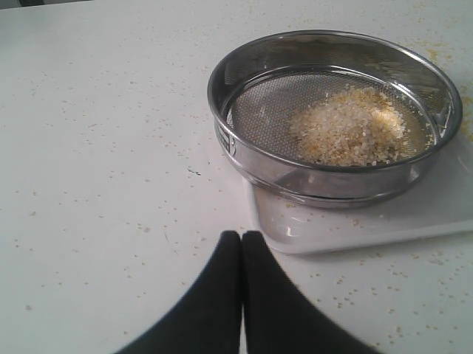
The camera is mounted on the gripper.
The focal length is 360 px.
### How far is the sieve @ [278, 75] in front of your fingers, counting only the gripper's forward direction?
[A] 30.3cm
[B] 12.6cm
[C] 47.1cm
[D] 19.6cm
A

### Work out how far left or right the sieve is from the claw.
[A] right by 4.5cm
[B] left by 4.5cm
A

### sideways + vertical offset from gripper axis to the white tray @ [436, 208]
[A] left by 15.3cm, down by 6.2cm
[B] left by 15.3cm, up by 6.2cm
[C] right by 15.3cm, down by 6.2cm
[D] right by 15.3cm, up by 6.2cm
C

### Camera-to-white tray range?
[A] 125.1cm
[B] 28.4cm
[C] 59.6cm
B

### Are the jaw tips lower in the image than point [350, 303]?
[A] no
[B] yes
A

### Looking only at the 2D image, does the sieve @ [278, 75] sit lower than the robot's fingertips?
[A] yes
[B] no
B

